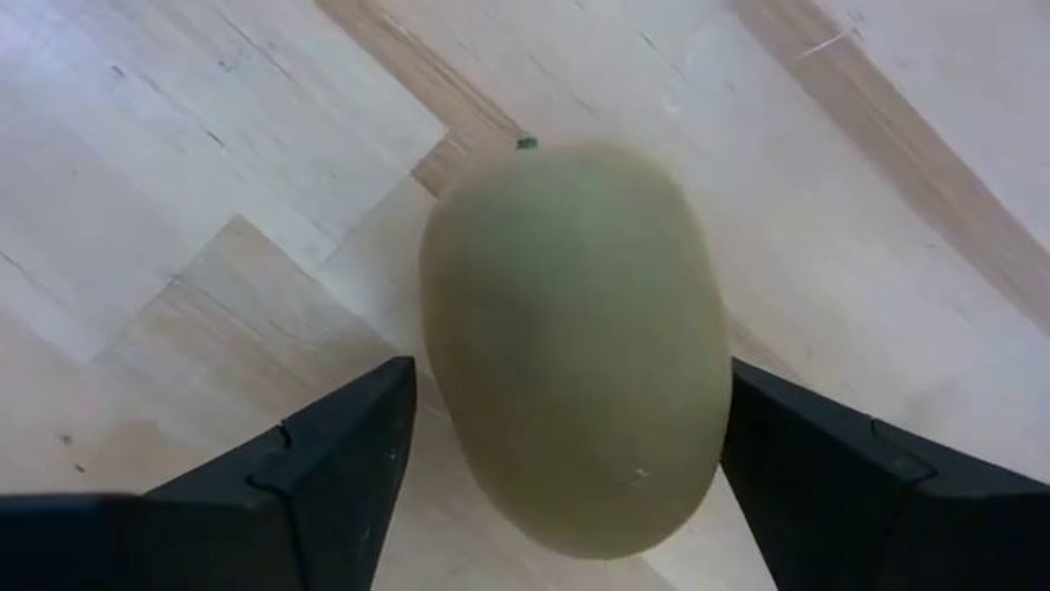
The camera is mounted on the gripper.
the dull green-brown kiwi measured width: 49 millimeters
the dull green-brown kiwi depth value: 79 millimeters
